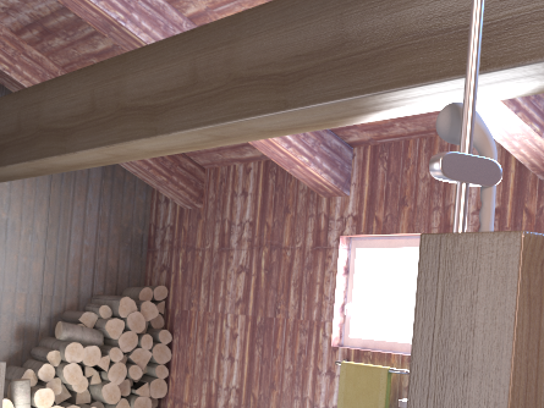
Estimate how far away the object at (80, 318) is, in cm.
716.4
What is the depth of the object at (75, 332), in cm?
695.3
